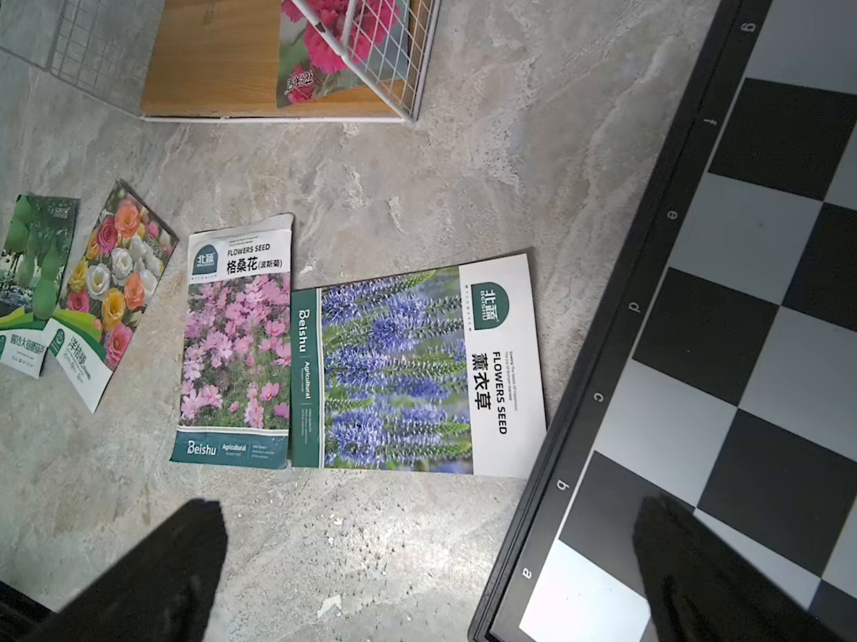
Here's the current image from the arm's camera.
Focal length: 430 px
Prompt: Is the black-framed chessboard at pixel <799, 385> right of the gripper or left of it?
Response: Right

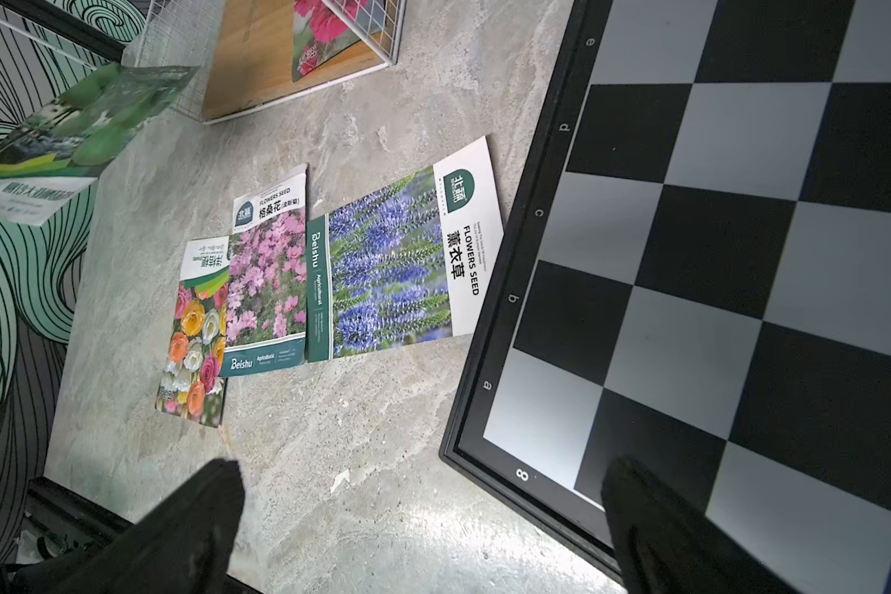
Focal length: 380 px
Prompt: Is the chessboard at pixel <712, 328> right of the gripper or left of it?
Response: Right

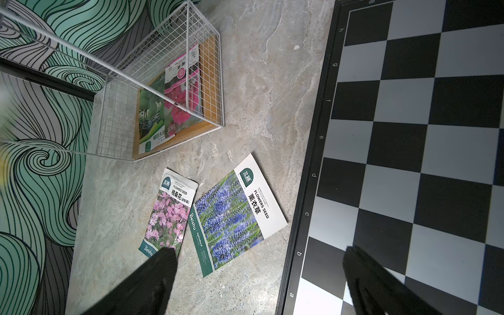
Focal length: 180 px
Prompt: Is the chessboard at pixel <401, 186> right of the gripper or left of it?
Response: Right

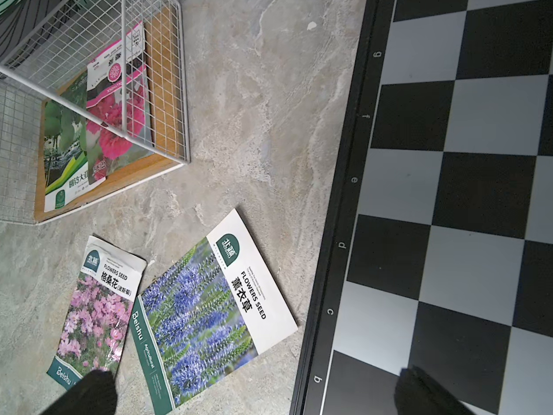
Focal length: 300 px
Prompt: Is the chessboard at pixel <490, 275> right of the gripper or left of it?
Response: Right

